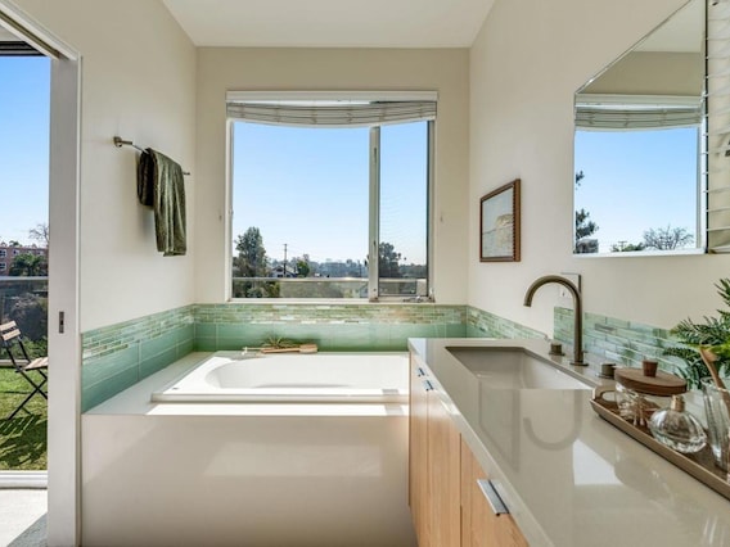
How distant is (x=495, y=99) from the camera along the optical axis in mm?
2296

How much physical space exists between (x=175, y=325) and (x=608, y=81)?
2.61m

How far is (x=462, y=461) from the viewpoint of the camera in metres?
0.87

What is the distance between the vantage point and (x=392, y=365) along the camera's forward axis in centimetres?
260

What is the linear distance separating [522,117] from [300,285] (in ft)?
6.11

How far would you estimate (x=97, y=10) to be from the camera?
171 cm

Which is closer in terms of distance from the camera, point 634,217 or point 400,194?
point 634,217

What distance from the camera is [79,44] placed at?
160 centimetres

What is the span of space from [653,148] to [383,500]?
5.48ft

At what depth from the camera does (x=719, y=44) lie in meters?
0.88

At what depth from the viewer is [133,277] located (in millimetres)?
2007

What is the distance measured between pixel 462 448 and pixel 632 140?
1043mm

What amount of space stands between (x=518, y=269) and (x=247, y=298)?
6.43ft

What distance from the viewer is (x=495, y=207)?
225 cm

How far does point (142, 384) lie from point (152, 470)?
21.0 inches

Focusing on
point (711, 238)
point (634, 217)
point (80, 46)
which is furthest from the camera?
point (80, 46)

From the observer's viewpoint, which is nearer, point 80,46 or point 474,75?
point 80,46

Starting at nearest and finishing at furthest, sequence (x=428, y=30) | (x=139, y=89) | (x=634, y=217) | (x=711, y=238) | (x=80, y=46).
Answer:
(x=711, y=238) < (x=634, y=217) < (x=80, y=46) < (x=139, y=89) < (x=428, y=30)

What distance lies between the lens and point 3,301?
2.54 metres

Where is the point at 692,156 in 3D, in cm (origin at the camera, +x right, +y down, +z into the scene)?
(81, -29, 94)

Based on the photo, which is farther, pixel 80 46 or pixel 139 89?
pixel 139 89

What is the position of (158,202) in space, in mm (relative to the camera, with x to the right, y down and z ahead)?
(-1145, -395, 2050)

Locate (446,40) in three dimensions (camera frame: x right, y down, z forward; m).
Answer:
(0.58, -1.66, 2.67)
